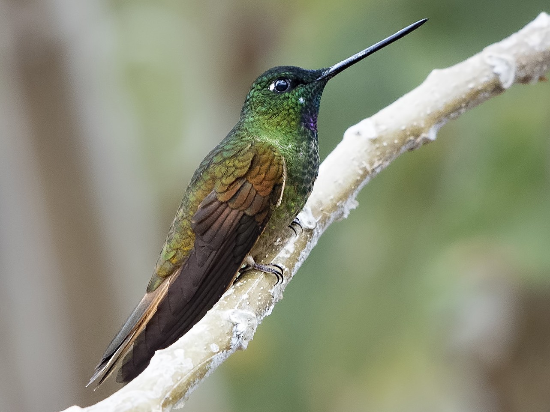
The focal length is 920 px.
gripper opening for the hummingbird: 3.4 cm
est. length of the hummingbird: 13.0 cm
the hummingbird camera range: 24.1 cm
